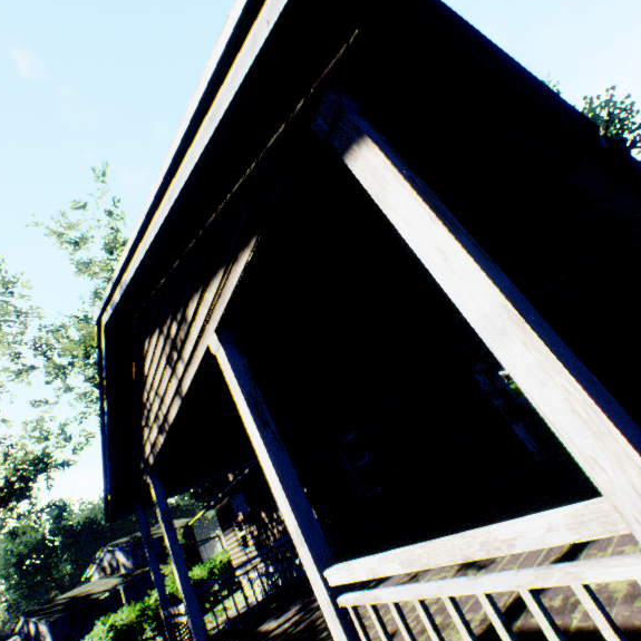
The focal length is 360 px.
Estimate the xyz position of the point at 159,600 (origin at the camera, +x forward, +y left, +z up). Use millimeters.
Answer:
(7849, 3634, -6316)

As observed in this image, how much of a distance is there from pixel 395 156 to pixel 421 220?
47cm

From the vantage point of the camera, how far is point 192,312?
4.21 metres

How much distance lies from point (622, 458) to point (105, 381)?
7.37 m

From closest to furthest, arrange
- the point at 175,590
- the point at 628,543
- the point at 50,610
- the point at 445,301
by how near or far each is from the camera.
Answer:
the point at 628,543 → the point at 445,301 → the point at 175,590 → the point at 50,610

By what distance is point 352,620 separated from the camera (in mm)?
2767

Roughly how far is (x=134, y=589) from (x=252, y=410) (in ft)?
187

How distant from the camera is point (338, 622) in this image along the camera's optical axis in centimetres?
273

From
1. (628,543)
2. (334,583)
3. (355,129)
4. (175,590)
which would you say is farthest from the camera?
(175,590)

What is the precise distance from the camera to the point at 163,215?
10.0 ft

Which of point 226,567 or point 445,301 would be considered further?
point 226,567

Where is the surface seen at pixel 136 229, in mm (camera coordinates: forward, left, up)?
(3420, 1785, 885)

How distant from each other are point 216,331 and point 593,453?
3238 millimetres

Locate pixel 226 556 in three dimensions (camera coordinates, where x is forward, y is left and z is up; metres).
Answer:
(24.54, 6.60, -16.56)

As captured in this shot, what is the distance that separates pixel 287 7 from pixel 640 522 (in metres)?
2.46

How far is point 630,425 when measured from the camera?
137cm

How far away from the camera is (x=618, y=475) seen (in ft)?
4.29

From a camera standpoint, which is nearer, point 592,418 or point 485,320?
point 592,418

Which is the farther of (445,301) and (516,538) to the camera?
(445,301)

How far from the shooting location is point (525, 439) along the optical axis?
20.8 feet

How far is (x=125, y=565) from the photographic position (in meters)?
46.4

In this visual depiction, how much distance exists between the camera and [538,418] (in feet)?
50.6

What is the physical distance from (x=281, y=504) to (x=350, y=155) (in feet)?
9.42
